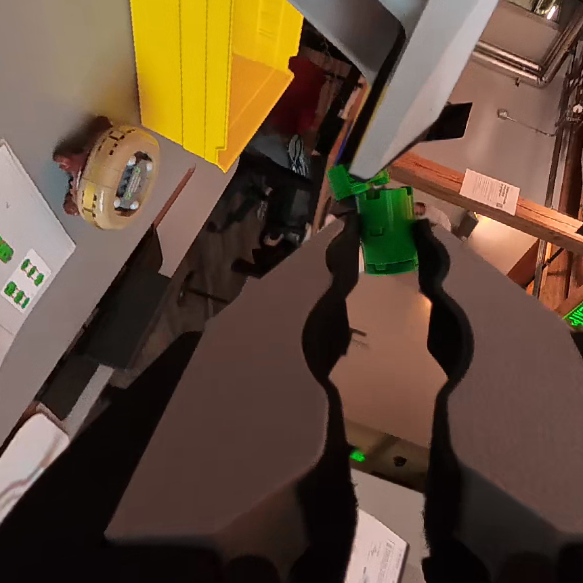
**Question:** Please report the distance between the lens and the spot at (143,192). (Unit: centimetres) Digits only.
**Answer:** 57.0

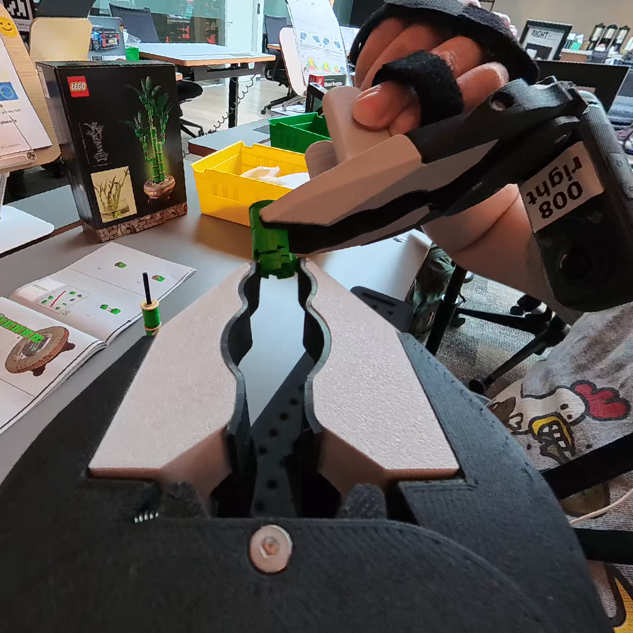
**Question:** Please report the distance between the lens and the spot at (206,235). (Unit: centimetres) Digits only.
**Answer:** 66.2

